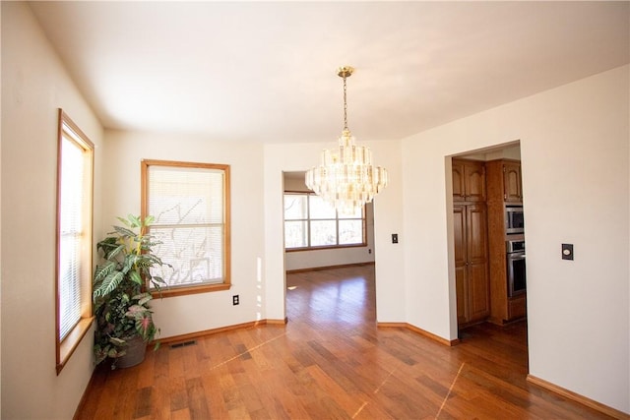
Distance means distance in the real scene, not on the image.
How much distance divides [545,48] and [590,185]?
1069 millimetres

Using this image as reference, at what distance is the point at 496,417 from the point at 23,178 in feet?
10.3

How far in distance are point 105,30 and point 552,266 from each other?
133 inches

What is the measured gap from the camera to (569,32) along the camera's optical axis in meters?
1.62

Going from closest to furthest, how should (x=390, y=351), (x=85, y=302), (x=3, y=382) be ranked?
(x=3, y=382)
(x=85, y=302)
(x=390, y=351)

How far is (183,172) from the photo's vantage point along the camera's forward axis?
359 centimetres

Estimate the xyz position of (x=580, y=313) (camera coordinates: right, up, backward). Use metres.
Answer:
(1.98, -0.77, -2.23)

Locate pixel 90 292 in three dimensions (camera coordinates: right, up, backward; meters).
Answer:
(-1.95, -0.72, -2.58)

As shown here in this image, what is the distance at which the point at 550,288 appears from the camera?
2398 mm

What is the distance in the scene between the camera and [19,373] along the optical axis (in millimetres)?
1320

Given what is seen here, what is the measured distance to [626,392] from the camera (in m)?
2.00

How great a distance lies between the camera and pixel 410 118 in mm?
3004

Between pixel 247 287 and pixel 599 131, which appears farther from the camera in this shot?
pixel 247 287

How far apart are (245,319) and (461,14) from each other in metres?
3.72

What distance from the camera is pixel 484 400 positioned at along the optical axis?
2.26m

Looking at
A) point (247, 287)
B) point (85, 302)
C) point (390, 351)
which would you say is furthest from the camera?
point (247, 287)

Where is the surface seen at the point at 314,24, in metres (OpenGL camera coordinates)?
(0.00, 0.94, -1.50)

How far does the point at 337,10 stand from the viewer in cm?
141

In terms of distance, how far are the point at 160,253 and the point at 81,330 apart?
1236mm

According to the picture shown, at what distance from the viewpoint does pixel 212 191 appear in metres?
3.73

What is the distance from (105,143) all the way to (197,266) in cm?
168

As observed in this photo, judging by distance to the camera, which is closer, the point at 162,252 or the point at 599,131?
the point at 599,131
